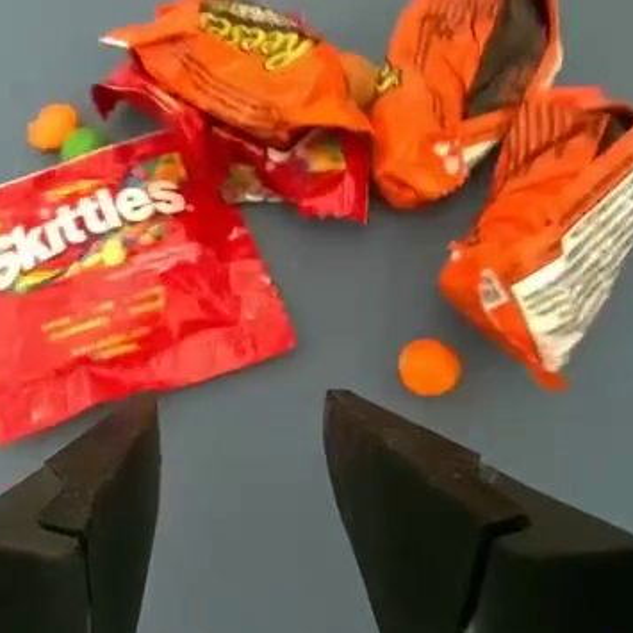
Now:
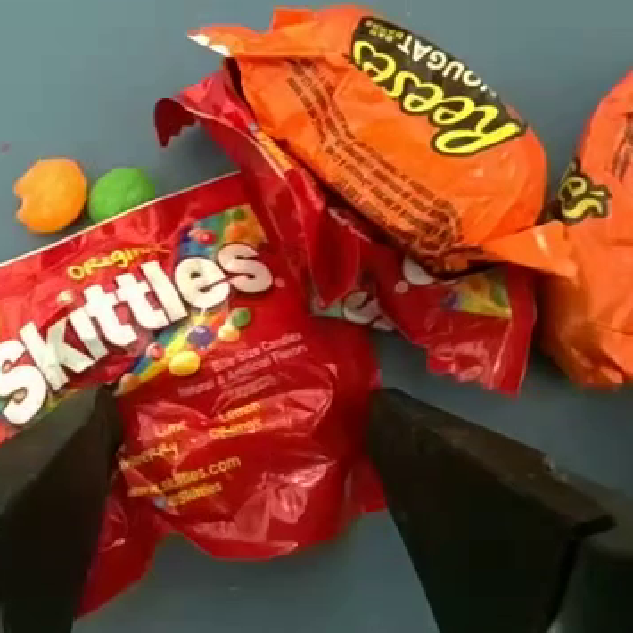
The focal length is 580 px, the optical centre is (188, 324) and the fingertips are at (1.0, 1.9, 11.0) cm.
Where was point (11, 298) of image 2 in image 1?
[8, 208]
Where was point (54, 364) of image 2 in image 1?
[29, 254]
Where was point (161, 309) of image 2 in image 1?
[104, 220]
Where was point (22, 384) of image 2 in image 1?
[6, 264]
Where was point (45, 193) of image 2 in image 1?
[48, 126]
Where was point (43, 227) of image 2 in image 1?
[45, 146]
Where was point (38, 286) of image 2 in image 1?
[26, 201]
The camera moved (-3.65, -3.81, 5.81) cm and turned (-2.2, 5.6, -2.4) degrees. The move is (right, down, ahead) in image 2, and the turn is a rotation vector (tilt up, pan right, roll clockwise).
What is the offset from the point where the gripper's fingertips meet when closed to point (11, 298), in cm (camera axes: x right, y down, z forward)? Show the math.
In image 1: (8, 208)
Lens distortion: small
With the camera's turn undone = (8, 208) rotated by (2.2, -5.6, 2.4) degrees = (-52, 171)
Disparity in y = 171 - 298 = -127 px
Pixels from centre = 171 - 324 = -153 px
Depth = (focal length * move down - pixels from centre * move ahead) / disparity = (580 * (-3.81) - (-153) * 5.81) / (-127) = (-2209.8 - (-888.93)) / (-127) = -1320.87 / (-127) = 10.4 cm
Right of the camera = (x - centre x) * depth / focal length = (11 - 188) * 10.4 / 580 = -3.2 cm
Down from the camera = (y - centre y) * depth / focal length = (298 - 324) * 10.4 / 580 = -0.5 cm
Offset = (right, down, depth) - fingertips = (-3.2, -0.5, 10.4) - (1.0, 1.9, 11.0) = (-4.2, -2.4, -0.6) cm
Would the fingertips close on that exact spot? no
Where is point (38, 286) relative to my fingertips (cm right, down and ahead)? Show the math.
In image 1: (26, 201)
Lens distortion: small
With the camera's turn undone = (26, 201) rotated by (2.2, -5.6, 2.4) degrees = (-33, 165)
Disparity in y = 165 - 286 = -121 px
Pixels from centre = 165 - 324 = -159 px
Depth = (focal length * move down - pixels from centre * move ahead) / disparity = (580 * (-3.81) - (-159) * 5.81) / (-121) = (-2209.8 - (-923.79)) / (-121) = -1286.01 / (-121) = 10.6 cm
Right of the camera = (x - centre x) * depth / focal length = (38 - 188) * 10.6 / 580 = -2.7 cm
Down from the camera = (y - centre y) * depth / focal length = (286 - 324) * 10.6 / 580 = -0.7 cm
Offset = (right, down, depth) - fingertips = (-2.7, -0.7, 10.6) - (1.0, 1.9, 11.0) = (-3.7, -2.6, -0.4) cm
Would the fingertips close on that exact spot? no
